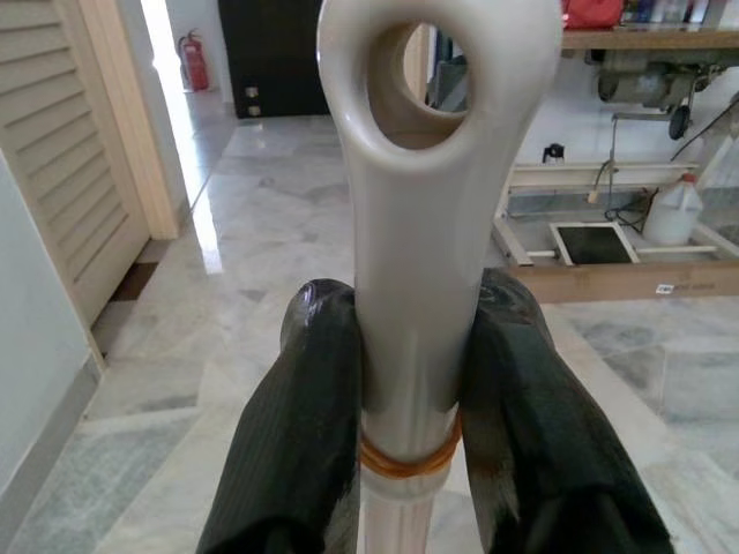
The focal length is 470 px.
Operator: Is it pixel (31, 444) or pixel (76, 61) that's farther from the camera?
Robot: Pixel (76, 61)
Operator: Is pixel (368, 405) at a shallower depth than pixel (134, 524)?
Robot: Yes
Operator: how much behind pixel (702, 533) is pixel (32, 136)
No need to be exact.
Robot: 9in
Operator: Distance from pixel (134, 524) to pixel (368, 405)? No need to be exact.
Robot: 37in
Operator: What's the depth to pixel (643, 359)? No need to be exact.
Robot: 46in
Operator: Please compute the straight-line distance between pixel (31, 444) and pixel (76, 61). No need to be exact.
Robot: 38in
